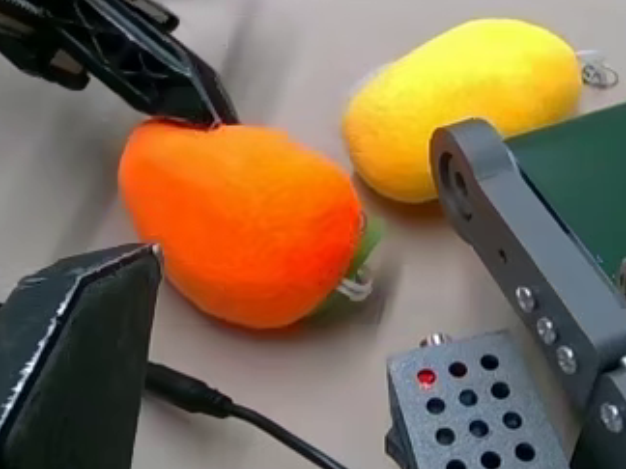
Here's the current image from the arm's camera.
Camera-to-pixel 327,439 range, in m? Tell me briefly. -> Close to 0.238 meters.
From where the camera stands, is pixel 126,8 or pixel 482,166 closer? Tell me briefly. -> pixel 482,166
Measure pixel 482,166 to pixel 269,0, straight line. Report lengths in m. Tell me briefly. -> About 0.223 meters, straight-line.
What is the distance between the camera and pixel 269,0, in m? Tell me briefly. -> It's about 0.403 meters away.
